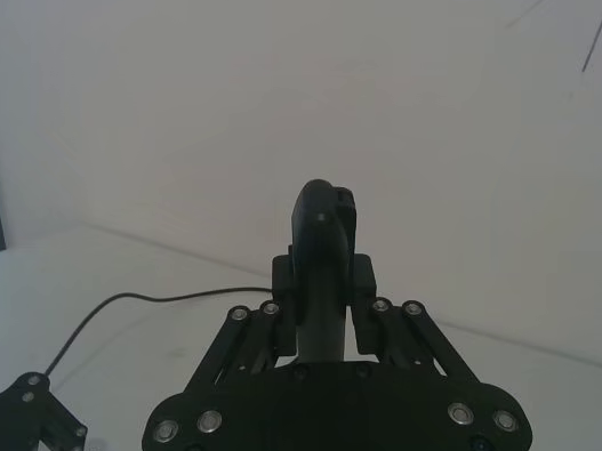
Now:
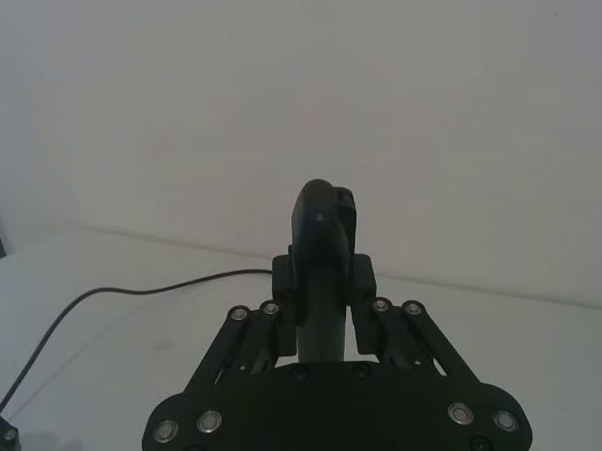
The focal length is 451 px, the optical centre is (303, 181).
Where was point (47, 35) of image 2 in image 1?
[84, 42]
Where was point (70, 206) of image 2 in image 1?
[80, 204]
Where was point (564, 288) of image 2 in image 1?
[552, 335]
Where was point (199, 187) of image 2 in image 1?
[216, 203]
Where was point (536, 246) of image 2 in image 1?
[530, 294]
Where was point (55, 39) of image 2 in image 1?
[92, 46]
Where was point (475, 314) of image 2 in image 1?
[470, 352]
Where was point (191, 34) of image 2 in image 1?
[229, 61]
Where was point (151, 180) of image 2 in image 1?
[168, 191]
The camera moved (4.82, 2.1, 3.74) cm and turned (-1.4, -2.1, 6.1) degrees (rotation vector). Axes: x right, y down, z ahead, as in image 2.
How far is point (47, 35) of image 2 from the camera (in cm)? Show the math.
Match in image 1: (84, 42)
Lens distortion: small
Without the rotation = (84, 42) rotated by (1.4, 2.1, -6.1) degrees = (89, 55)
Disparity in x = 89 - 47 = 42 px
Pixels from centre = 89 - 303 = -214 px
Depth = (focal length * move right - pixels from centre * move ahead) / disparity = (451 * 4.82 - (-214) * 3.74) / 42 = (2173.82 - (-800.36)) / 42 = 2974.18 / 42 = 70.8 cm
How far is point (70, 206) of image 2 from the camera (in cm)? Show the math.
Match in image 1: (80, 204)
Lens distortion: small
Without the rotation = (80, 204) rotated by (1.4, 2.1, -6.1) degrees = (104, 215)
Disparity in x = 104 - 70 = 34 px
Pixels from centre = 104 - 303 = -199 px
Depth = (focal length * move right - pixels from centre * move ahead) / disparity = (451 * 4.82 - (-199) * 3.74) / 34 = (2173.82 - (-744.26)) / 34 = 2918.08 / 34 = 85.8 cm
